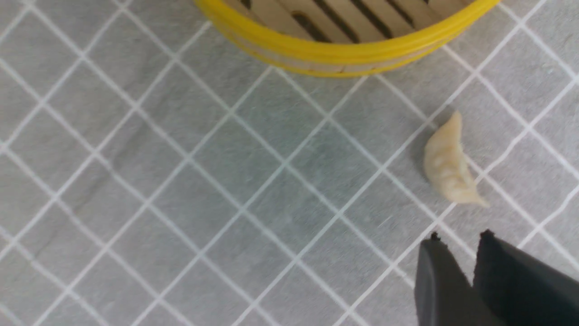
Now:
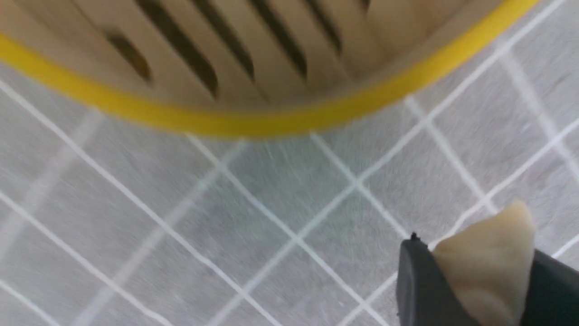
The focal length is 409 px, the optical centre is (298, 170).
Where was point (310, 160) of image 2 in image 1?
[392, 107]
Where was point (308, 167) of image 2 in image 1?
[391, 112]
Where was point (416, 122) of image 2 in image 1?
[469, 74]
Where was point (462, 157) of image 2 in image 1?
[505, 98]
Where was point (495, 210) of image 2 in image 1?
[537, 138]
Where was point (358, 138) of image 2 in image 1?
[427, 88]
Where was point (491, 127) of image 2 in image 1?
[524, 73]
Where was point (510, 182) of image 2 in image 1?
[545, 115]
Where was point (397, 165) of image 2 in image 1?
[457, 107]
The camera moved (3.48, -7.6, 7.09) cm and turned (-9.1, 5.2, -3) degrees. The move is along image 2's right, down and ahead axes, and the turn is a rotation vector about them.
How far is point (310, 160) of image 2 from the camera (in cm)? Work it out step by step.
In image 1: (392, 107)
Lens distortion: small
With the camera's turn undone = (392, 107) rotated by (9.1, -5.2, 3) degrees = (361, 44)
Shift in y = 44 − 160 = -116 px
Pixels from centre = 44 − 170 = -126 px
Depth = (focal length × move down − pixels from centre × move ahead) / shift = (409 × (-7.6) − (-126) × 7.09) / (-116) = (-3108.4 − (-893.34)) / (-116) = -2215.06 / (-116) = 19.1 cm
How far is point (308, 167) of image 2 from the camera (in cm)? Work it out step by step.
In image 1: (391, 112)
Lens distortion: small
With the camera's turn undone = (391, 112) rotated by (9.1, -5.2, 3) degrees = (360, 49)
Shift in y = 49 − 167 = -118 px
Pixels from centre = 49 − 170 = -121 px
Depth = (focal length × move down − pixels from centre × move ahead) / shift = (409 × (-7.6) − (-121) × 7.09) / (-118) = (-3108.4 − (-857.89)) / (-118) = -2250.51 / (-118) = 19.1 cm
